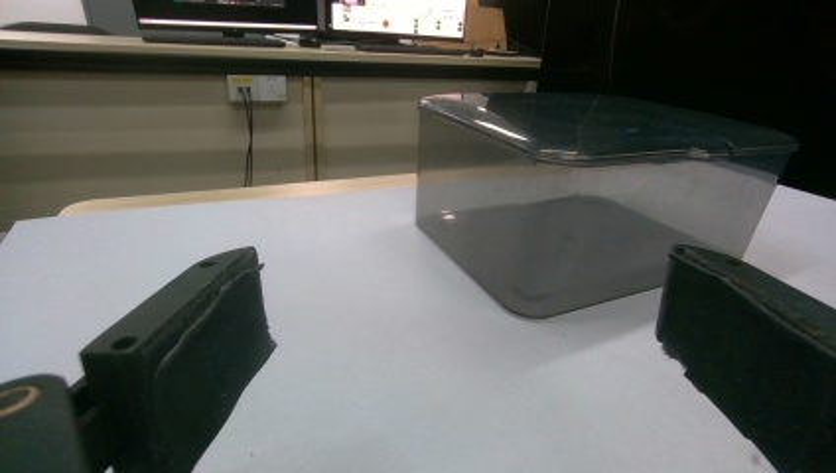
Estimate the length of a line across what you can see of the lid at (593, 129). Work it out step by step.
Actual size ≈ 23.0 cm
Edges: (461, 123), (794, 140)
Size in the image = √((794 - 461)² + (140 - 123)²) = 333 px
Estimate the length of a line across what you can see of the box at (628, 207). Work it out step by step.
Actual size ≈ 25.3 cm
Edges: (419, 201), (762, 212)
Size in the image = √((762 - 419)² + (212 - 201)²) = 343 px
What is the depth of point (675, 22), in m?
1.322
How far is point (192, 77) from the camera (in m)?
1.238
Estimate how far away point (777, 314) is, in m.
0.067
